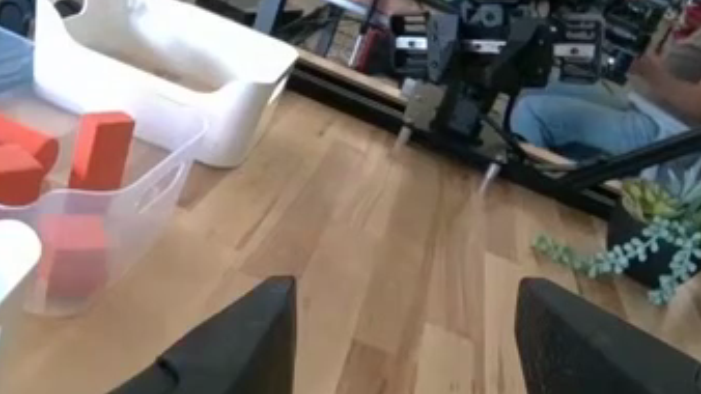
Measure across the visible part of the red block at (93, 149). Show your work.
Actual span ≈ 3.2 cm
Endpoints: (75, 146), (128, 156)
Apparent span = √((128 - 75)² + (156 - 146)²) = 54 px
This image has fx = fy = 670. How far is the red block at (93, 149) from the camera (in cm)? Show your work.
Depth = focal length · actual span / apparent span = 670 · 3.2 / 54 = 39.7 cm
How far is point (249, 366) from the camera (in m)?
0.073
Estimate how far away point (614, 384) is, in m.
0.077
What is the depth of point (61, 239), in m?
0.315
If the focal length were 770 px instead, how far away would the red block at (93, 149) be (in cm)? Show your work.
Depth = focal length · actual span / apparent span = 770 · 3.2 / 54 = 45.6 cm
